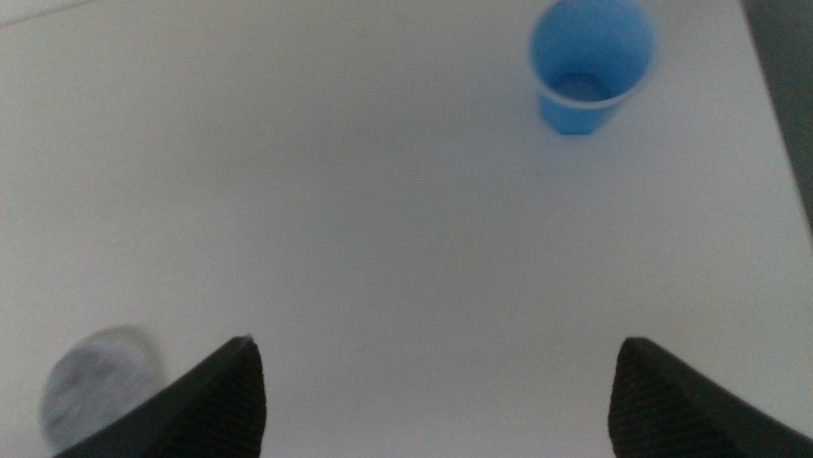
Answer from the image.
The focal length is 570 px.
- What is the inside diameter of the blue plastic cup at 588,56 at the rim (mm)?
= 58
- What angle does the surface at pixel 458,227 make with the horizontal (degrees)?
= 0
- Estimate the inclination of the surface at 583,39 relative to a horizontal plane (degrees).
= 89
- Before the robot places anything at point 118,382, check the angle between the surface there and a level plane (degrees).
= 1
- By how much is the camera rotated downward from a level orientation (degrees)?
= 73
